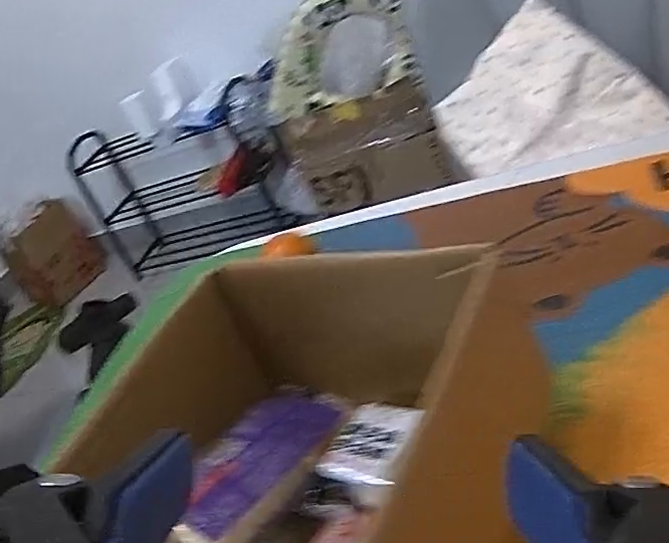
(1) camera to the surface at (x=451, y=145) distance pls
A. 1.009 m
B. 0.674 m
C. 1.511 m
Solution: A
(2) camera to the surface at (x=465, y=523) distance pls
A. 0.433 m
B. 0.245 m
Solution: B
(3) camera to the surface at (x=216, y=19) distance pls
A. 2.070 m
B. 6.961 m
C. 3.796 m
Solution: A
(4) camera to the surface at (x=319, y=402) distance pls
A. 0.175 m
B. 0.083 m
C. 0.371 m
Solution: C
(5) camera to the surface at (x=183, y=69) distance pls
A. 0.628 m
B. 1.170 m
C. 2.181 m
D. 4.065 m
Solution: C
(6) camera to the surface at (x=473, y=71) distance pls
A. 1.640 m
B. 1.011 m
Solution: B
